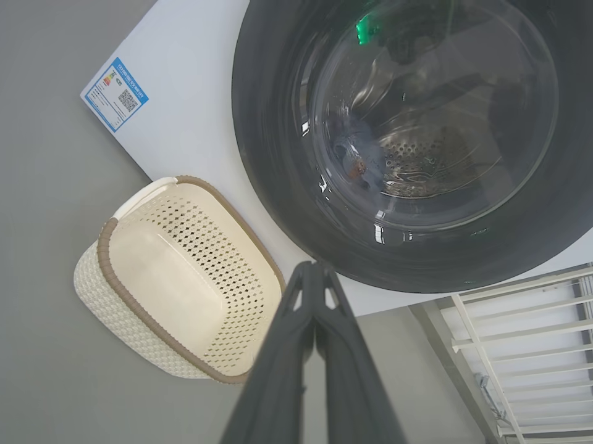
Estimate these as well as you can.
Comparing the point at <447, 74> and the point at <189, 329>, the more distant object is the point at <189, 329>.
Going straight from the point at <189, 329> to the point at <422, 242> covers 0.400m.
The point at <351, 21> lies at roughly 0.322m from the camera.
